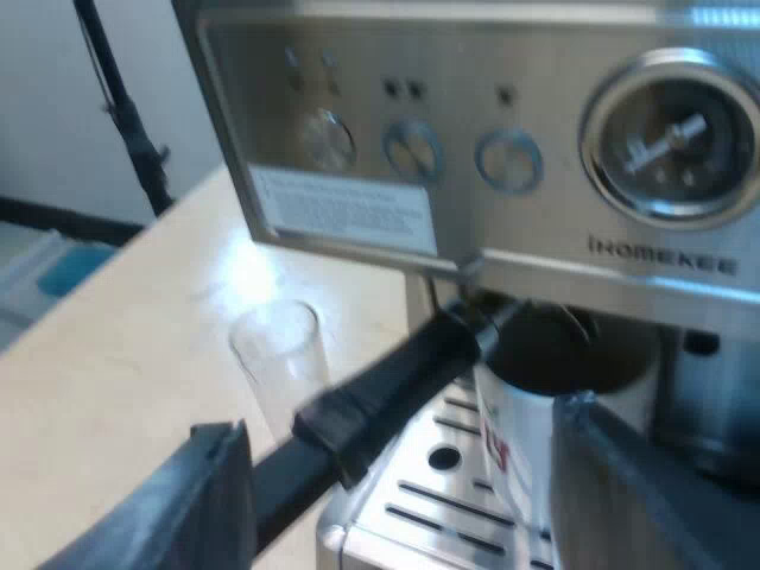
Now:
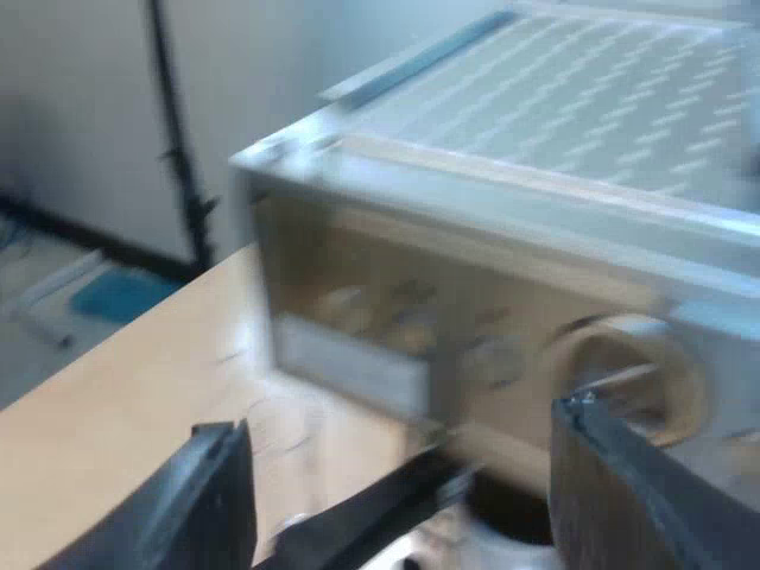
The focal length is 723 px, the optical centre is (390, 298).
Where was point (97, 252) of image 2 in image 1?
[54, 233]
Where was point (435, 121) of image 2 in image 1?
out of view
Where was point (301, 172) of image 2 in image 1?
out of view
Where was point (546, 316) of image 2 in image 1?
[568, 80]
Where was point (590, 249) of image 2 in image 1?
out of view
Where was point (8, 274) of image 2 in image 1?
out of view
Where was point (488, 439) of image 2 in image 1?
[509, 267]
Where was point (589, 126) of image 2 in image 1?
out of view
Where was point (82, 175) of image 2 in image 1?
[25, 152]
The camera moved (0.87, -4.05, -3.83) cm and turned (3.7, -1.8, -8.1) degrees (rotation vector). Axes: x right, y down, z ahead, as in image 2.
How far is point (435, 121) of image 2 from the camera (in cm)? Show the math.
Same point in image 1: out of view, so can't triangulate
Depth by eye ≈ 28.0 cm
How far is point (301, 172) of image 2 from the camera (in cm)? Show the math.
Same point in image 1: out of view, so can't triangulate
Depth by eye ≈ 25.1 cm
